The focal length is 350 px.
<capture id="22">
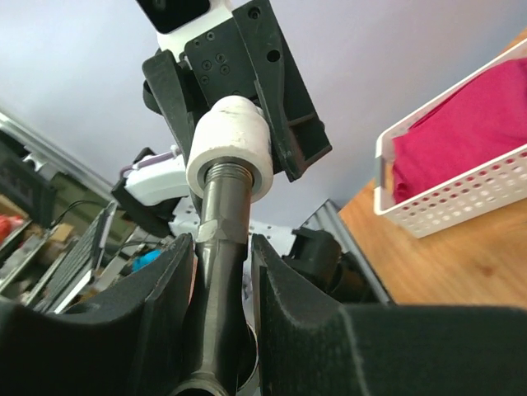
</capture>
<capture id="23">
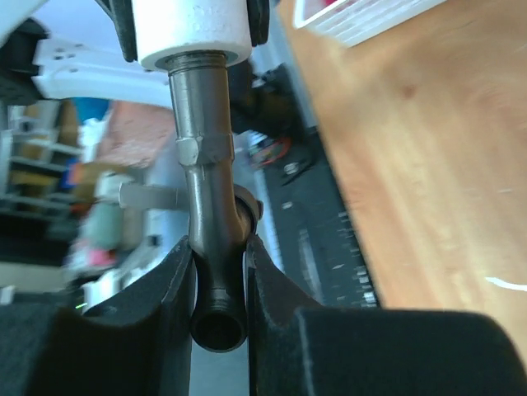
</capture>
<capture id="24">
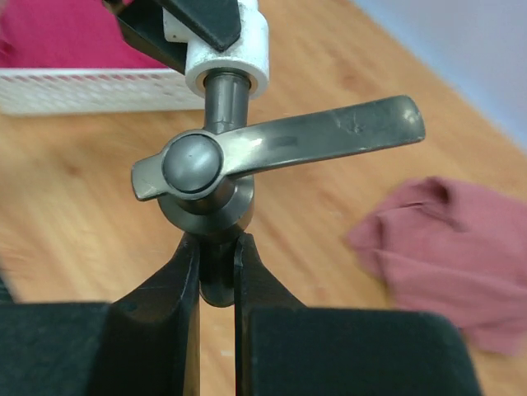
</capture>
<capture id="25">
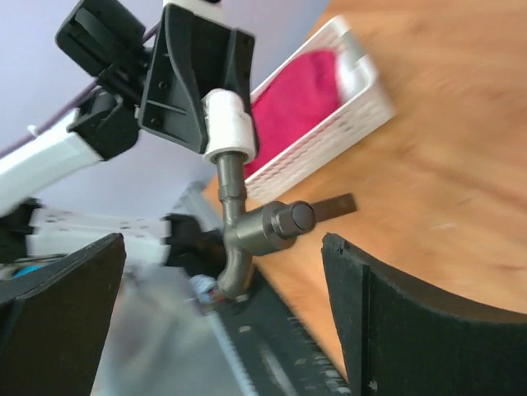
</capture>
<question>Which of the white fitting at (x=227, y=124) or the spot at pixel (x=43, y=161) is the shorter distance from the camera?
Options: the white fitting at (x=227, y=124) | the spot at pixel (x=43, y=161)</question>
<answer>the white fitting at (x=227, y=124)</answer>
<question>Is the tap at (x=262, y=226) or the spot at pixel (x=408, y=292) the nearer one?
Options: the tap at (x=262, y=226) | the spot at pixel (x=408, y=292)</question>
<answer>the spot at pixel (x=408, y=292)</answer>
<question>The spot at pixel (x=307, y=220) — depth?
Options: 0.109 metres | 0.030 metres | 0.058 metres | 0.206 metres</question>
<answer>0.206 metres</answer>
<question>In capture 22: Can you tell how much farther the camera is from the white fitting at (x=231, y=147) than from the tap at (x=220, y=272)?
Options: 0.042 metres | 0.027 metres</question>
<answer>0.027 metres</answer>
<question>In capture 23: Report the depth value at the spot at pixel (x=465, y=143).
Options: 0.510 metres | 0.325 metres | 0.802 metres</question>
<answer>0.325 metres</answer>
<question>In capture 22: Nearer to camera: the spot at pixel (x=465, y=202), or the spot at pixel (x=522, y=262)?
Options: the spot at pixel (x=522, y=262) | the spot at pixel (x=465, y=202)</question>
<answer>the spot at pixel (x=522, y=262)</answer>
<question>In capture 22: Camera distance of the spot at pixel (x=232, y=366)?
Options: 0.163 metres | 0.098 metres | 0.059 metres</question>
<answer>0.098 metres</answer>
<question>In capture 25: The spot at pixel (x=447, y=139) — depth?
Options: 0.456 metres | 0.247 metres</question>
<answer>0.456 metres</answer>
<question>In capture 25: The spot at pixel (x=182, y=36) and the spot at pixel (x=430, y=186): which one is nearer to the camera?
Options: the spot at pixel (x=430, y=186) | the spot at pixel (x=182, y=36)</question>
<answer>the spot at pixel (x=182, y=36)</answer>
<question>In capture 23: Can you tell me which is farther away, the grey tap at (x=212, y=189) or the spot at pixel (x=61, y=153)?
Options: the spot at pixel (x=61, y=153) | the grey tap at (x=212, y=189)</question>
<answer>the spot at pixel (x=61, y=153)</answer>
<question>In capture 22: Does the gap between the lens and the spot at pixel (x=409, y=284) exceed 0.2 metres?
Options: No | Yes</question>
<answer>Yes</answer>
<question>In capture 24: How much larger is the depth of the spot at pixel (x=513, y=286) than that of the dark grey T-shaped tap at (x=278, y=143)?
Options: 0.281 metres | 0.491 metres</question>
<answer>0.281 metres</answer>
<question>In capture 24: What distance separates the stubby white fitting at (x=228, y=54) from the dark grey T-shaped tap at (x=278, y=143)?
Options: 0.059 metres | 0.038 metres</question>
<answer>0.059 metres</answer>
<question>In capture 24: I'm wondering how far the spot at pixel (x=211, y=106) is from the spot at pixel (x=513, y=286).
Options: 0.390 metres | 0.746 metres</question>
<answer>0.390 metres</answer>
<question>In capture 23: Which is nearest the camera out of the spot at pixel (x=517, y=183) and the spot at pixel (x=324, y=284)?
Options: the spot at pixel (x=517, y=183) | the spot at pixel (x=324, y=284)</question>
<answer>the spot at pixel (x=517, y=183)</answer>
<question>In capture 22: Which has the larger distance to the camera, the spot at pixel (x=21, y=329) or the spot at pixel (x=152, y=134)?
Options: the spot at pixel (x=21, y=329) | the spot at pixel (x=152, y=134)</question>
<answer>the spot at pixel (x=152, y=134)</answer>
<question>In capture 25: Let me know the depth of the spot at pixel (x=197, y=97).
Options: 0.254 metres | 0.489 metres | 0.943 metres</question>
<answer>0.254 metres</answer>
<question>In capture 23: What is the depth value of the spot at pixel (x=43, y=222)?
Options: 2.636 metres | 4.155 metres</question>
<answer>4.155 metres</answer>
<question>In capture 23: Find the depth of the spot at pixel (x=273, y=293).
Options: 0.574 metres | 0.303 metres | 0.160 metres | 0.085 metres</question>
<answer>0.085 metres</answer>
